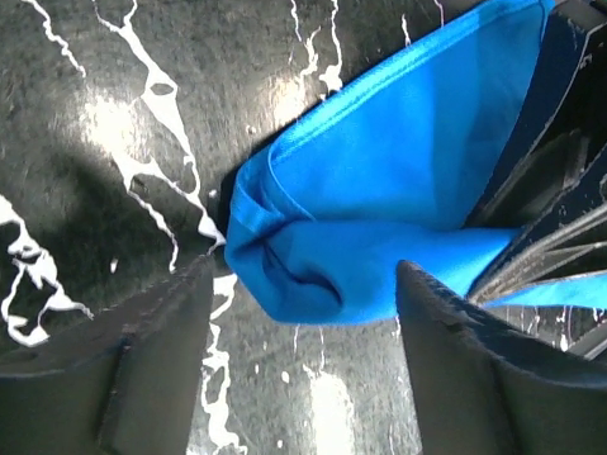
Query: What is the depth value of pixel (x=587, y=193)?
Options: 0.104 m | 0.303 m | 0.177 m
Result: 0.177 m
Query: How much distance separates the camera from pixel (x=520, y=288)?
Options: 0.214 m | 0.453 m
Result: 0.214 m
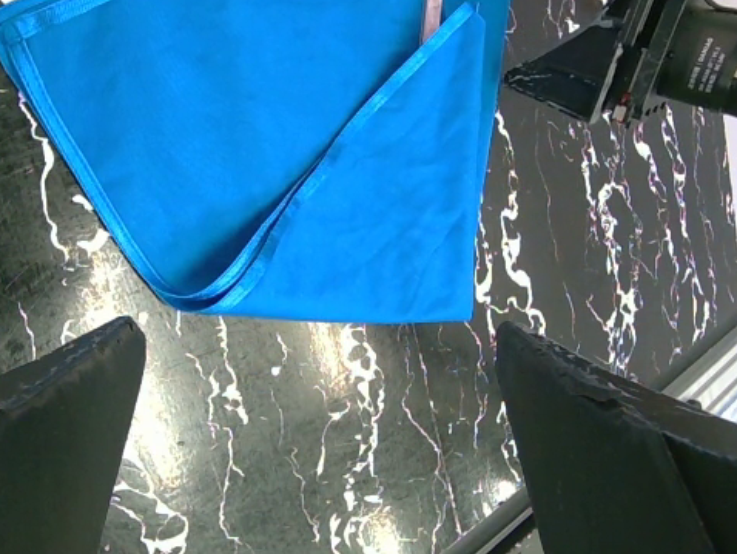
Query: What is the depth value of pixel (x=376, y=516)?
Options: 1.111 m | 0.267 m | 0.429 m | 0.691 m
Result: 0.429 m
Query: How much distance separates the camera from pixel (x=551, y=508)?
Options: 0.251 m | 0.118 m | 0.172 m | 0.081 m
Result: 0.118 m
